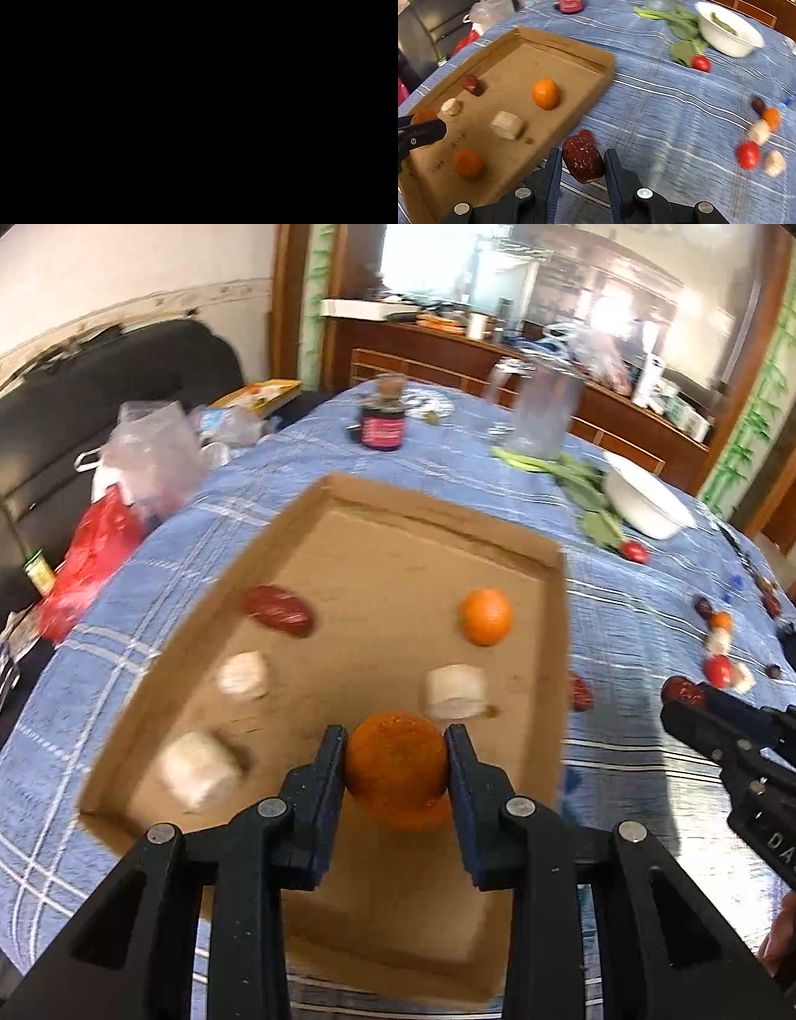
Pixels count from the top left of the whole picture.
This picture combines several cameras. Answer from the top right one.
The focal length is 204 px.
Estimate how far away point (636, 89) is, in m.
0.264
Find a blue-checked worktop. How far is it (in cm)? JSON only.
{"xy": [666, 110], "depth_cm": 23.4}
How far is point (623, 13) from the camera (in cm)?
41.9
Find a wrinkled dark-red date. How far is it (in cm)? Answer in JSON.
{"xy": [583, 159], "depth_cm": 11.5}
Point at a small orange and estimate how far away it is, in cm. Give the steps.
Location: (544, 93)
Edges: (537, 81), (555, 108)
Span in the image = √((555 − 537)² + (108 − 81)²) = 32 px
True span ≈ 3.7 cm
Distance = focal length × true span ÷ span in the image = 204 × 3.7 ÷ 32 = 23.6 cm
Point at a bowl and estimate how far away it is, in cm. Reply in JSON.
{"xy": [729, 34], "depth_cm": 25.0}
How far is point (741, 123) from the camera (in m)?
0.207
